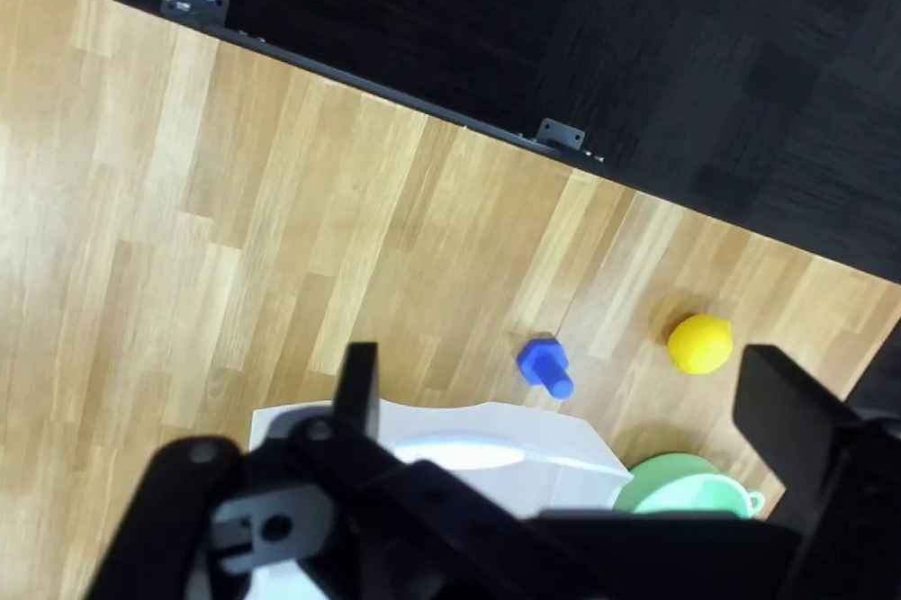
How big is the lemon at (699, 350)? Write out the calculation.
Physical size ≈ 5.7 cm
Edge pixels: (699, 314), (699, 374)
Apparent size = 374 - 314 = 60 px
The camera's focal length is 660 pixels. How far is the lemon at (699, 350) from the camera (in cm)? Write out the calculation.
Depth = focal length · physical size / apparent size = 660 · 5.7 / 60 = 62.7 cm
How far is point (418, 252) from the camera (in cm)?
57.0
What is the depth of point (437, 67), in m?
1.251
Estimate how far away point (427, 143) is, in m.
0.532
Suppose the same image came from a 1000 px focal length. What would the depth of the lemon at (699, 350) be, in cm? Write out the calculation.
Depth = focal length · physical size / apparent size = 1000 · 5.7 / 60 = 95.0 cm
